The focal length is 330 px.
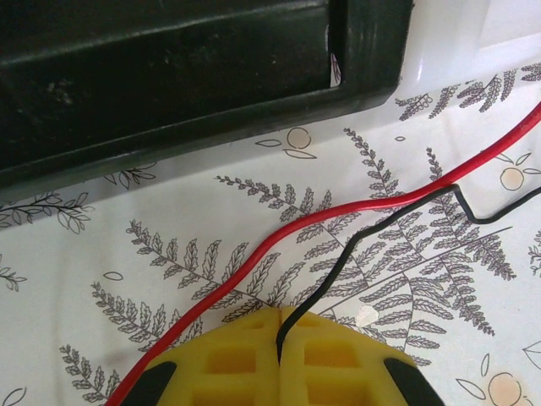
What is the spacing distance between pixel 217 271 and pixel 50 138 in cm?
5.3

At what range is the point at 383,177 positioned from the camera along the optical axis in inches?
4.12

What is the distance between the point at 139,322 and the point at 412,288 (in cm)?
8.1

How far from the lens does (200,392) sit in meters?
0.060

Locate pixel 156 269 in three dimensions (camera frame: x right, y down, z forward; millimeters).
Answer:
(-33, 19, 94)

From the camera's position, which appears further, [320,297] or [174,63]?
[320,297]

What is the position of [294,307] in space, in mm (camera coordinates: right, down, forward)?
(6, 29, 90)

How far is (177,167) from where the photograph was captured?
9.8 centimetres

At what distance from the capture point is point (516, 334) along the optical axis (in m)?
0.102

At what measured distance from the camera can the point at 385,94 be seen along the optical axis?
75 mm

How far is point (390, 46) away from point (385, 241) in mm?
57

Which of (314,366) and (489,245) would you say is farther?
(489,245)

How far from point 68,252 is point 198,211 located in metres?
0.038

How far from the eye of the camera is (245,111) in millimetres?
69

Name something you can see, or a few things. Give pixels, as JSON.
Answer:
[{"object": "black wire", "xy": [370, 229]}]

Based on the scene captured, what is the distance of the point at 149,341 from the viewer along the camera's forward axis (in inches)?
3.59

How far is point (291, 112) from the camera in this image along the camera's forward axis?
0.234 feet
